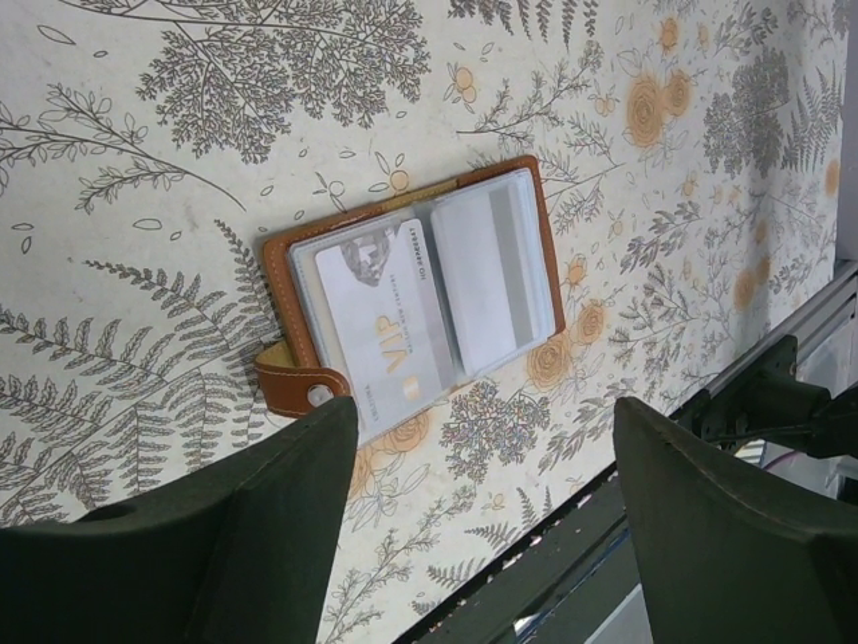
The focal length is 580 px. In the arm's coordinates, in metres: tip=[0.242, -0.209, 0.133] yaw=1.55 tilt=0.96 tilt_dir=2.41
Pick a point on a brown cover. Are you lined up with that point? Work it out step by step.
Brown cover: at (290, 372)
Where the gripper would land if it went straight down: (294, 332)
Gap right in the picture ≈ -0.010 m
Gap up in the picture ≈ -0.012 m
Picture right, in the arm's axes = (cos(yaw), sin(yaw)) = (cos(1.55), sin(1.55)) = (0.021, 1.000)
Picture up, in the arm's axes = (-sin(yaw), cos(yaw)) = (-1.000, 0.021)
Move = gap right × picture right + gap up × picture up = -0.010 × (0.021, 1.000) + (-0.012) × (-1.000, 0.021) = (0.012, -0.010) m
Target = tip + move = (0.242, -0.209) + (0.012, -0.010) = (0.254, -0.219) m
Length of the move = √(0.012² + (-0.010)²) = 0.016 m
Lined up (within 0.02 m)? 0.016 < 0.02, so yes
